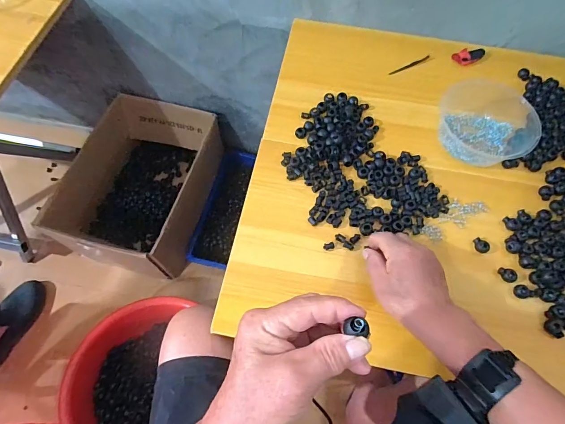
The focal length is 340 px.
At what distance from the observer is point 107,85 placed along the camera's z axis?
960mm

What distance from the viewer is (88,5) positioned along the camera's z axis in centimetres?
73.9

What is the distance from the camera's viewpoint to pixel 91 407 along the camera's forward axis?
74.2 cm

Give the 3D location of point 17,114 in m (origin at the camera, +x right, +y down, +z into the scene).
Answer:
(-0.907, -0.334, 1.166)

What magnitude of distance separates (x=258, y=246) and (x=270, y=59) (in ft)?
1.621

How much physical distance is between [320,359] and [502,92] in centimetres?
53.7

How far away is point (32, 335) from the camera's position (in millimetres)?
888

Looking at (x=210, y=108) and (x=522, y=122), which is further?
(x=210, y=108)

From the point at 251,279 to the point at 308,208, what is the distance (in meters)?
0.127

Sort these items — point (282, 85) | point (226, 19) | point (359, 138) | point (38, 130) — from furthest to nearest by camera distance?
point (38, 130), point (226, 19), point (282, 85), point (359, 138)

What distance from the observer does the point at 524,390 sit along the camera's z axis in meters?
0.297

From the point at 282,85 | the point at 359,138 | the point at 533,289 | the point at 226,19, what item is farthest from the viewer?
the point at 226,19

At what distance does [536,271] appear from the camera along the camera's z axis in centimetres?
44.2

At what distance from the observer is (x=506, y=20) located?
0.589 metres

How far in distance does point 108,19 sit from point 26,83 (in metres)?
0.474

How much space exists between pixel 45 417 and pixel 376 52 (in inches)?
44.25

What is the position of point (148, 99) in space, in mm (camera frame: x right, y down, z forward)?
(-379, -319, 962)

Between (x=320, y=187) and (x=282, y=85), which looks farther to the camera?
(x=282, y=85)

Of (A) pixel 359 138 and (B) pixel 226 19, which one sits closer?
(A) pixel 359 138

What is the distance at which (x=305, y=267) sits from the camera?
458 mm

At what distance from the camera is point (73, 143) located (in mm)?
1208

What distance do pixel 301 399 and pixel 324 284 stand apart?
243 mm

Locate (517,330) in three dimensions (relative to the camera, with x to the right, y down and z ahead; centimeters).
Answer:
(30.7, 15.5, 44.5)
